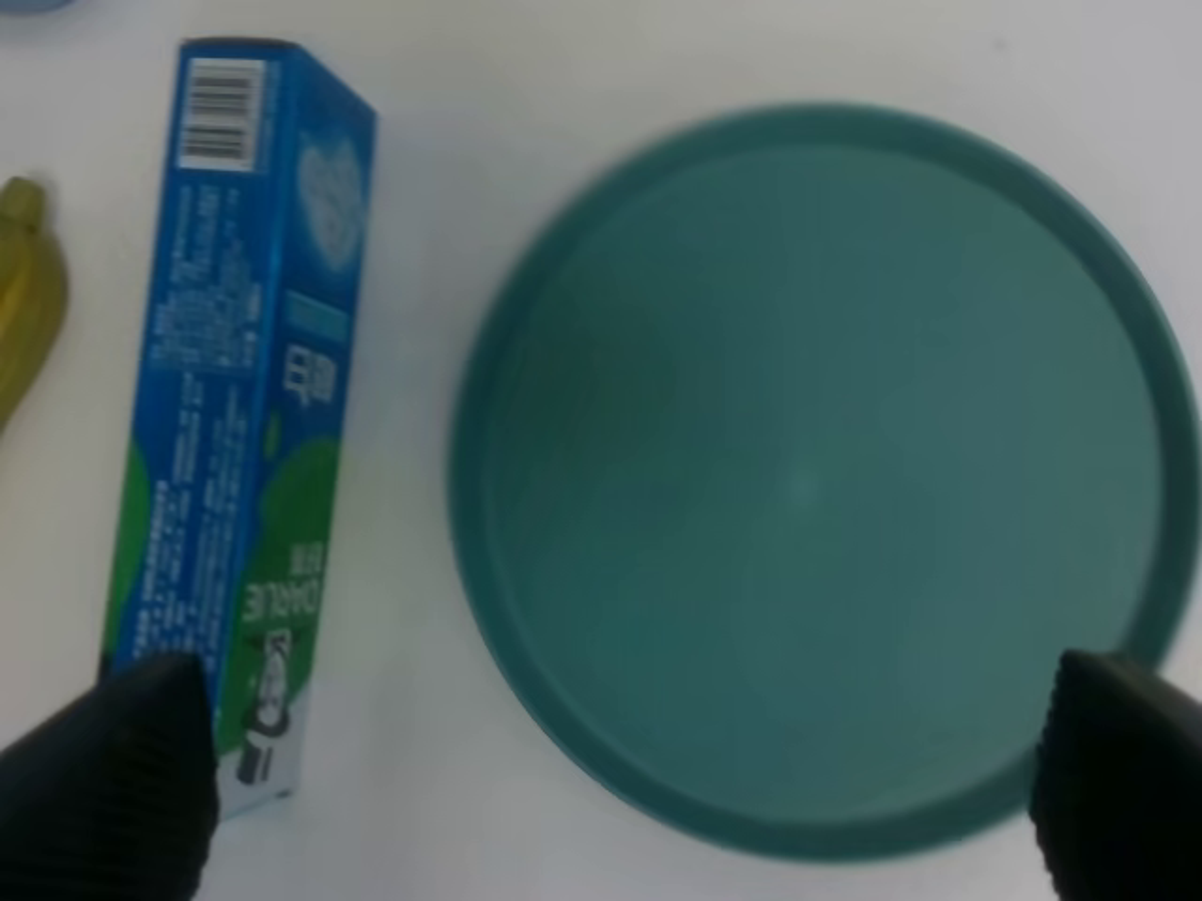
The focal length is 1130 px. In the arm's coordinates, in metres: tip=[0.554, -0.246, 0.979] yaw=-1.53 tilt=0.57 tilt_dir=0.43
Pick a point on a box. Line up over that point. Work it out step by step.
Box: pixel (233, 406)
Where the gripper would land: (794, 654)
Error right in the picture ≈ -0.161 m
Error up in the picture ≈ 0.076 m
Picture right, in the arm's axes = (cos(yaw), sin(yaw)) = (cos(-1.53), sin(-1.53)) = (0.041, -0.999)
Picture up, in the arm's axes = (-sin(yaw), cos(yaw)) = (0.999, 0.041)
Move = error right · picture right + error up · picture up = -0.161 · (0.041, -0.999) + 0.076 · (0.999, 0.041) = (0.069, 0.164) m
Goal = tip + move = (0.554, -0.246) + (0.069, 0.164) = (0.623, -0.082) m
Length of the move = √(0.069² + 0.164²) = 0.178 m
Already lined up (within 0.02 m)? 0.178 ≥ 0.02, so no
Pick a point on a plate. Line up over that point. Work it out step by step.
Plate: pixel (806, 490)
Where the gripper would land: (794, 654)
Error right in the picture ≈ 0.006 m
Error up in the picture ≈ 0.051 m
Picture right, in the arm's axes = (cos(yaw), sin(yaw)) = (cos(-1.53), sin(-1.53)) = (0.041, -0.999)
Picture up, in the arm's axes = (-sin(yaw), cos(yaw)) = (0.999, 0.041)
Move = error right · picture right + error up · picture up = 0.006 · (0.041, -0.999) + 0.051 · (0.999, 0.041) = (0.051, -0.004) m
Goal = tip + move = (0.554, -0.246) + (0.051, -0.004) = (0.605, -0.250) m
Length of the move = √(0.051² + (-0.004)²) = 0.051 m
Already lined up (within 0.02 m)? 0.051 ≥ 0.02, so no
